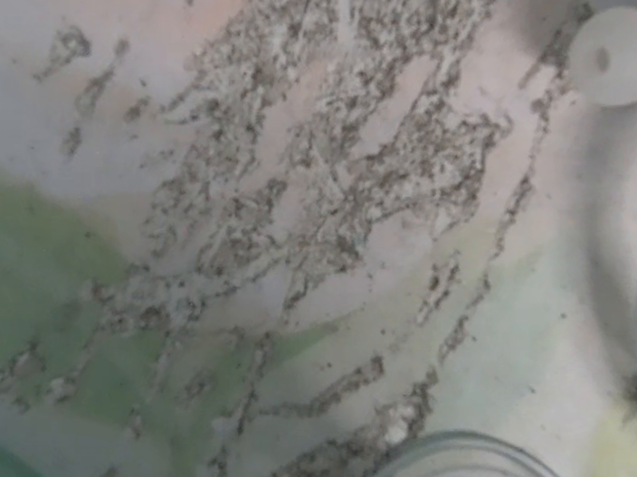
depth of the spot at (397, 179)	3.6 in
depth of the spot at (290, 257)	3.6 in
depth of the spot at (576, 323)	3.8 in
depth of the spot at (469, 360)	3.8 in
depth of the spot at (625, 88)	3.3 in
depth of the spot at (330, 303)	3.7 in
